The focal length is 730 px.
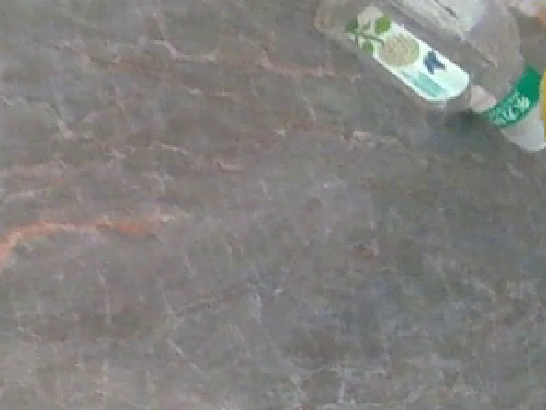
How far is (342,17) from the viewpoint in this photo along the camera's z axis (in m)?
0.425

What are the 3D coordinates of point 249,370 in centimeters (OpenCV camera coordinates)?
(-1.1, 7.9, 34.3)

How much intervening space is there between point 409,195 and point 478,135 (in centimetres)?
8.3

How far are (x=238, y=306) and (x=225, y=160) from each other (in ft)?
0.251

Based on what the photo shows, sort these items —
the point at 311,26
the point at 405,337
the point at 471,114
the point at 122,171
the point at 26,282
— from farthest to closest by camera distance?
1. the point at 471,114
2. the point at 311,26
3. the point at 405,337
4. the point at 122,171
5. the point at 26,282

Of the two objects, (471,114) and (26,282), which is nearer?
(26,282)

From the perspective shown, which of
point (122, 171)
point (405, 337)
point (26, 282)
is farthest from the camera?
point (405, 337)

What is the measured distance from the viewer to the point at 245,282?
14.13 inches

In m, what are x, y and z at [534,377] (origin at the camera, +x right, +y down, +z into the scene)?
(0.151, 0.102, 0.444)

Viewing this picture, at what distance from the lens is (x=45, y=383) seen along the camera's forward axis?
288 mm

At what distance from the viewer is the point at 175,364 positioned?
324 mm

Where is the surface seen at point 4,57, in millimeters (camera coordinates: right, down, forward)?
(-125, -69, 330)

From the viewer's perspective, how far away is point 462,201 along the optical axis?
463 mm

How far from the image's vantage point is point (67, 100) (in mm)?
341

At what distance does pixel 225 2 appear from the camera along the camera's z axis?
415 millimetres

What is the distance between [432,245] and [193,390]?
0.589 feet

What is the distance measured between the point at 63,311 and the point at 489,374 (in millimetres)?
250

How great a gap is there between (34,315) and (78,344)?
0.023 meters

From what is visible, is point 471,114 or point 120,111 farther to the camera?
point 471,114

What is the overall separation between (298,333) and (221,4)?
18.7 centimetres

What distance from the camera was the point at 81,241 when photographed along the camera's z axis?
0.320 metres

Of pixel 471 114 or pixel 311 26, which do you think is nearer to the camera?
pixel 311 26

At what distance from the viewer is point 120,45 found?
367 mm
